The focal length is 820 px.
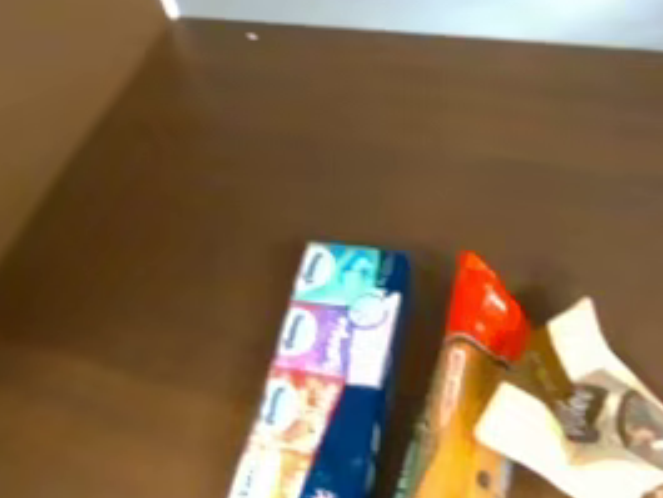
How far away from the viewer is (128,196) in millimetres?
743

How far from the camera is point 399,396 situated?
1.855ft

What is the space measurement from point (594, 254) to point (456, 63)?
0.251 meters

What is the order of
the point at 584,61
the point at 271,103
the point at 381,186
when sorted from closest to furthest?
1. the point at 381,186
2. the point at 584,61
3. the point at 271,103

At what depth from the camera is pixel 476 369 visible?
1.624ft

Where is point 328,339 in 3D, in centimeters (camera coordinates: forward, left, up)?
(53.9, 0.2, -6.0)

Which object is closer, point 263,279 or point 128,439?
point 128,439

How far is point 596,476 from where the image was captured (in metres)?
0.430

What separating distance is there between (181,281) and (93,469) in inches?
6.60

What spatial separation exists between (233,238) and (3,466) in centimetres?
25.2

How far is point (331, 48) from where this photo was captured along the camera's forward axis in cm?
82.1

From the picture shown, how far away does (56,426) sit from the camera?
59.8 cm

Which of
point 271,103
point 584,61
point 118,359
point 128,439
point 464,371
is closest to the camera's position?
point 464,371

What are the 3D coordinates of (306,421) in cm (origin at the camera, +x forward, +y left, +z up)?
(50.4, 1.6, -10.8)

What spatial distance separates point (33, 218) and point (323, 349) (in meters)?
0.357

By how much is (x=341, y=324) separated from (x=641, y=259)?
22.8cm

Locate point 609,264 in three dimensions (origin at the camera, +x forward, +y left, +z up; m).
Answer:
(0.598, -0.202, -0.011)

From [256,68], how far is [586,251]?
0.387 meters

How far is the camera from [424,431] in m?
0.483

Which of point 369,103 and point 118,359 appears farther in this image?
point 369,103

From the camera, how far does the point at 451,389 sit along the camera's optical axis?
1.594 feet

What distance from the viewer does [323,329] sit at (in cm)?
54.4

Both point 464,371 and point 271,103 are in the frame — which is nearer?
point 464,371
